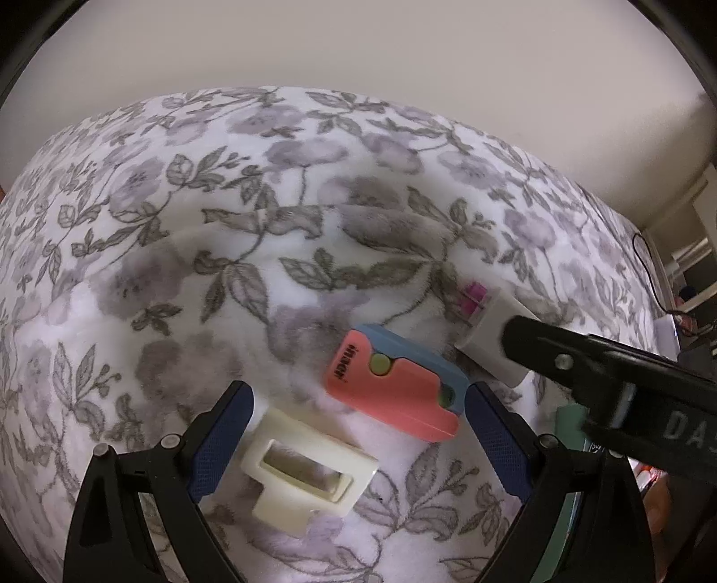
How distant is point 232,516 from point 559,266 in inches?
11.96

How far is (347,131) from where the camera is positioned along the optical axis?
218 mm

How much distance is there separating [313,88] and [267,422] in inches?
13.48

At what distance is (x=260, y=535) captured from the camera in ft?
0.322

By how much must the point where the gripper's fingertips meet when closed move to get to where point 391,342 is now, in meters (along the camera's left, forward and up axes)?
(-0.017, 0.000, 0.018)

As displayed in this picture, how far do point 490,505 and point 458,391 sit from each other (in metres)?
0.083

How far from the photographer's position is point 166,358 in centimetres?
12.4

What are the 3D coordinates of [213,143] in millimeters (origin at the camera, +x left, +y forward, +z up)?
(130, 192, 149)

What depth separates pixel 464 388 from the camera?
5.04 inches

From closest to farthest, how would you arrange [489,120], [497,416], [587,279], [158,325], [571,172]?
[497,416] → [158,325] → [587,279] → [489,120] → [571,172]

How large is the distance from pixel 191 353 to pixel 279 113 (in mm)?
238

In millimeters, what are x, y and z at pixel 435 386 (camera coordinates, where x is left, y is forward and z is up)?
(-38, 125, -38)

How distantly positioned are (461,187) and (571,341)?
0.603ft

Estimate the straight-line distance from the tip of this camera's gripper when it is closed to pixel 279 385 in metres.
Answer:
0.039

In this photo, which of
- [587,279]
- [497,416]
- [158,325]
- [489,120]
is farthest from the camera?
[489,120]

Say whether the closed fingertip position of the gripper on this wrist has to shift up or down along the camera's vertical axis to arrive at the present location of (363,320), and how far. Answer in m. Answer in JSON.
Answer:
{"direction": "up", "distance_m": 0.028}

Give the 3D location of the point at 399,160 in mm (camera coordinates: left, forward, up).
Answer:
(-37, 211, 127)

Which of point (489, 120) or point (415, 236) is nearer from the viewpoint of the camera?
point (415, 236)

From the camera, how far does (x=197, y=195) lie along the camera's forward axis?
167mm

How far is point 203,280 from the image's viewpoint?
143 millimetres

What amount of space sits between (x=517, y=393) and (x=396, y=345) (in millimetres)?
93

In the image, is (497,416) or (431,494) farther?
(431,494)

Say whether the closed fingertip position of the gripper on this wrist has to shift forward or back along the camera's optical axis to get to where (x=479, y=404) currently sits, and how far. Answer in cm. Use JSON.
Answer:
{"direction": "back", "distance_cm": 3.4}

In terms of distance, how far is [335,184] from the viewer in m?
0.187

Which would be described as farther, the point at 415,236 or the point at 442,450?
the point at 415,236

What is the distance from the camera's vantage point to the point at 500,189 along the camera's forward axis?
0.732 feet

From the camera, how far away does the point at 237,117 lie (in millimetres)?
211
